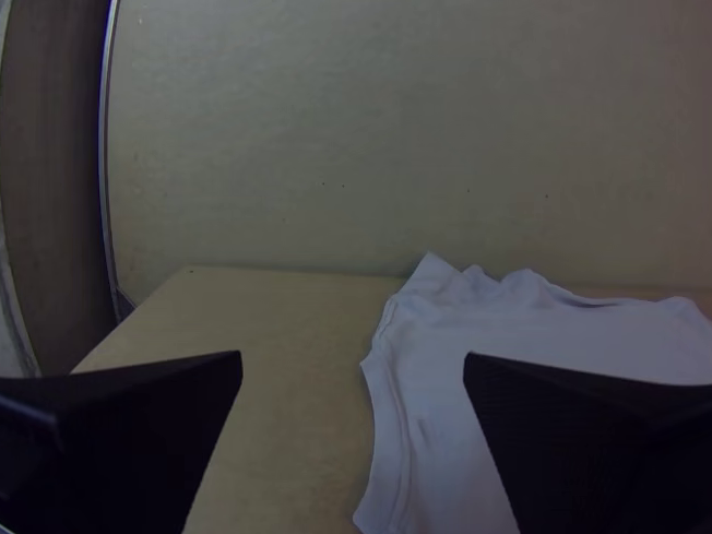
does the camera sit more than 1200 mm from pixel [567, 123]
A) Yes
B) No
B
Depth of pixel [429, 50] from the viewer?
A) 486 mm
B) 234 mm
A
Pixel [538, 0] is how far from pixel [127, 83]?
A) 2471 mm
B) 1306 mm
C) 690 mm
D) 364 mm
C
